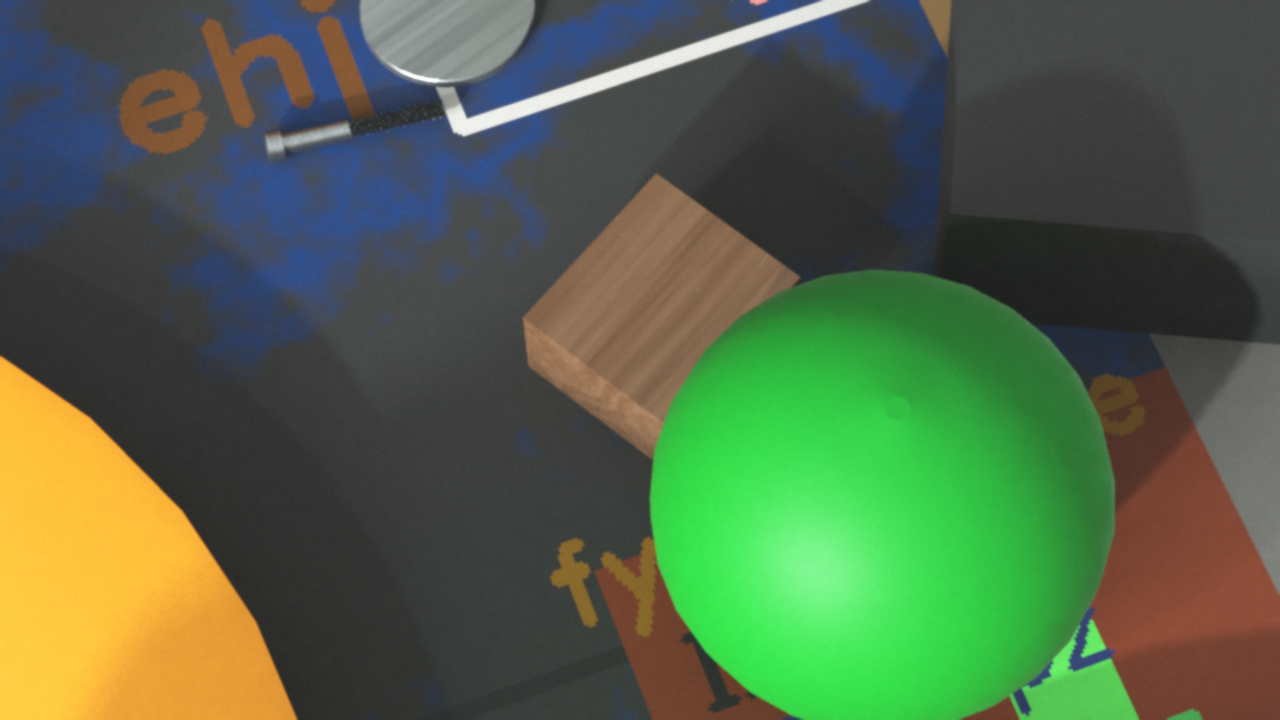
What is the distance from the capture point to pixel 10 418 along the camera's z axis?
1.205 ft

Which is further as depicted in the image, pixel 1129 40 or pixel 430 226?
pixel 430 226

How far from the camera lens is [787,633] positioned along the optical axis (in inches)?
12.86

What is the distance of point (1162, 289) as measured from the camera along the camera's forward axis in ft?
1.230

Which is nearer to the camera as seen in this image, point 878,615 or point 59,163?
point 878,615

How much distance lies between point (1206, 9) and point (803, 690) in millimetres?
110

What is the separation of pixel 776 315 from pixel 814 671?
0.139 ft

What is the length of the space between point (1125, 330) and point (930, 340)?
0.069 meters

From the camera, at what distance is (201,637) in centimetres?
35.5

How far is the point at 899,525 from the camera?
1.047ft

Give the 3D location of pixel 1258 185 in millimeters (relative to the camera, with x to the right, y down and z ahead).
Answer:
(79, -22, 363)

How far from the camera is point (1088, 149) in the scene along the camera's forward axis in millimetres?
365

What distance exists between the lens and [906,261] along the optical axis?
0.393m

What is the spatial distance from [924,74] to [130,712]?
0.472 feet

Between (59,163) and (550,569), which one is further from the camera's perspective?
(59,163)

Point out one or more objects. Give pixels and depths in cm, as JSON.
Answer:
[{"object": "block", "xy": [646, 308], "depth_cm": 37.3}, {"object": "bolt", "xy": [346, 130], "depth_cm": 39.8}]

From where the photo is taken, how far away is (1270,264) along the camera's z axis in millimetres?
365

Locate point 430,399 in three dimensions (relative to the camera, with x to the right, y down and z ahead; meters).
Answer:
(-0.028, 0.005, 0.385)
